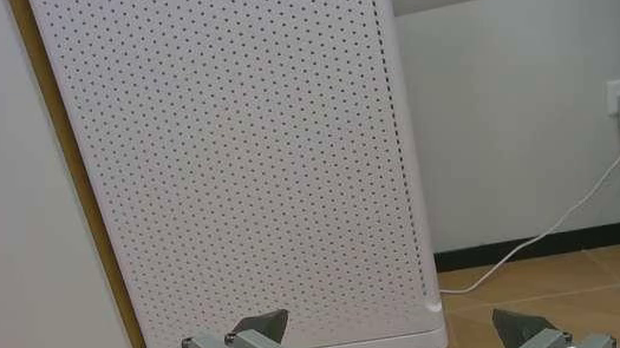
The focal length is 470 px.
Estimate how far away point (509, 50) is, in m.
1.15
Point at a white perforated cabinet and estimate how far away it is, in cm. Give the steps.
Location: (224, 135)
Opposite edges: (83, 160), (406, 106)
Apparent size = √((406 − 83)² + (160 − 106)²) = 327 px
Real size ≈ 54.0 cm
Distance = focal length × real size ÷ apparent size = 470 × 54.0 ÷ 327 = 77.6 cm
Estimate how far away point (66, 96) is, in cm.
74.2
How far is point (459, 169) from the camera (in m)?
1.23
